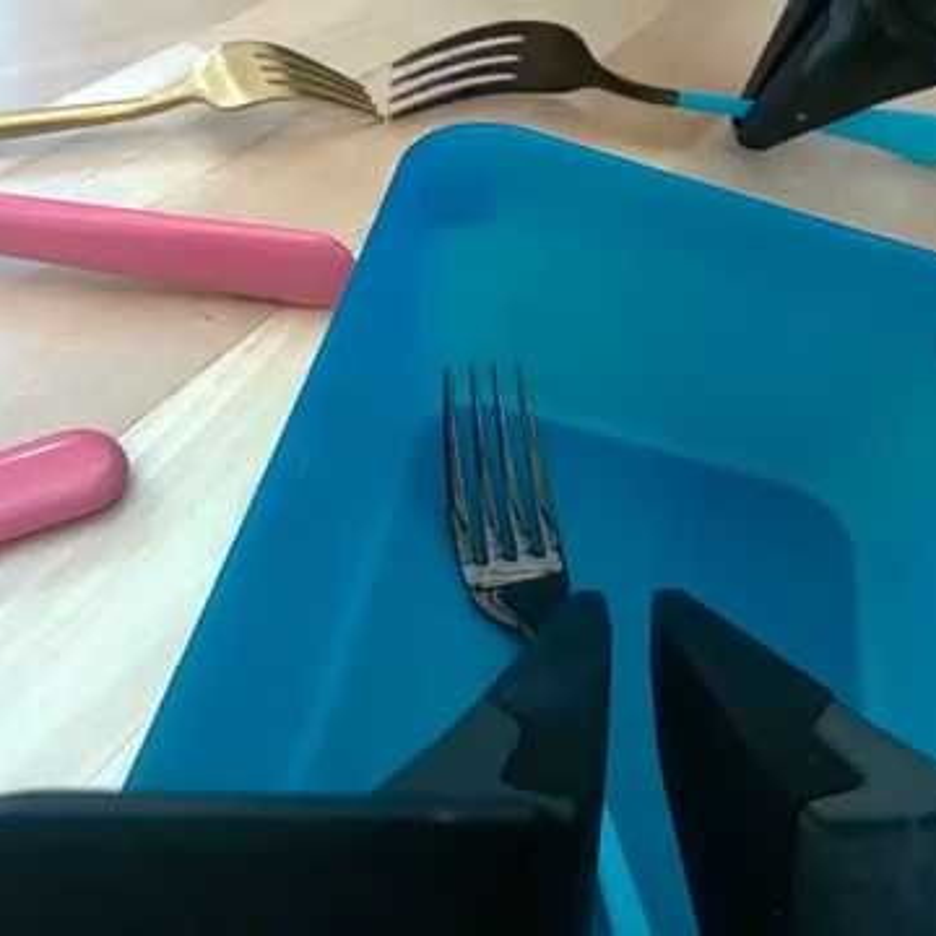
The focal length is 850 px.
Q: Nudging the gold fork at (x=71, y=110) so it sits further from the image's vertical centre line means moving it which way, left or right?
A: left
Q: Seen from the camera, does reaching the blue-handled fork at (x=565, y=53) from its right put the hand between the gold fork at (x=71, y=110) and the blue-handled fork at (x=565, y=53)?
A: no
Q: A scan reads the image's pixels row by row starting from the top. Which does it reach first, the blue-handled fork at (x=565, y=53) or the dark-headed fork at (x=495, y=508)?
A: the blue-handled fork
Q: If the camera's near clipping plane were pushed steadily outward, which of the dark-headed fork at (x=495, y=508) or the blue-handled fork at (x=565, y=53) would get clipped first?
A: the dark-headed fork
